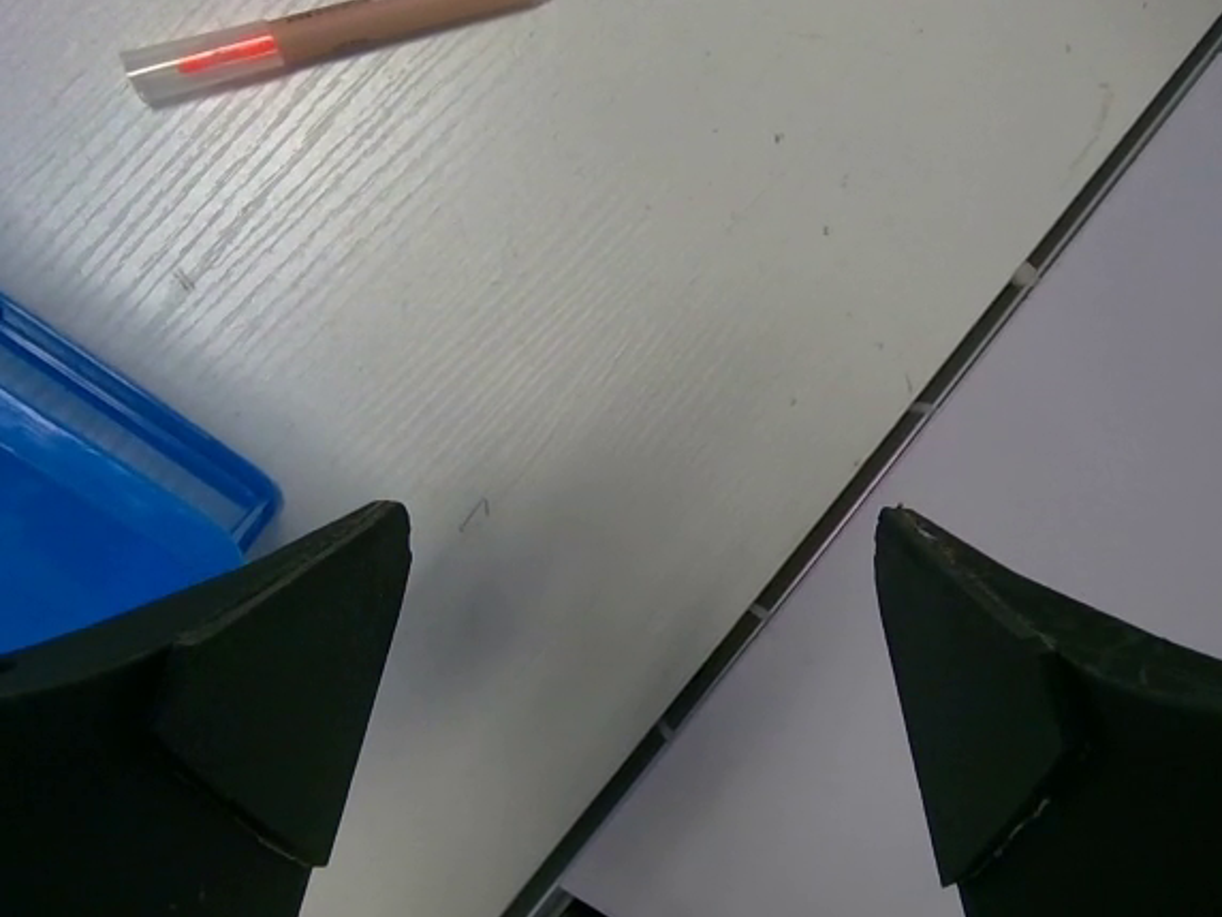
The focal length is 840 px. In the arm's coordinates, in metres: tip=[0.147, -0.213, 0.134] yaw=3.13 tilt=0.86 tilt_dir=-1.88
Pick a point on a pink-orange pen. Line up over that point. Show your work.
Pink-orange pen: pixel (345, 33)
Spot straight below the gripper: (529, 456)
Error right in the picture ~ -0.052 m
Error up in the picture ~ 0.122 m
Picture right, in the arm's axes = (cos(yaw), sin(yaw)) = (cos(3.13), sin(3.13)) = (-1.000, 0.012)
Picture up, in the arm's axes = (-sin(yaw), cos(yaw)) = (-0.012, -1.000)
Move = error right * picture right + error up * picture up = -0.052 * (-1.000, 0.012) + 0.122 * (-0.012, -1.000) = (0.051, -0.123) m
Target = tip + move = (0.147, -0.213) + (0.051, -0.123) = (0.198, -0.336) m
Distance to move = sqrt(0.051**2 + (-0.123)**2) = 0.133 m
Already lined up (within 0.02 m)? 0.133 >= 0.02, so no
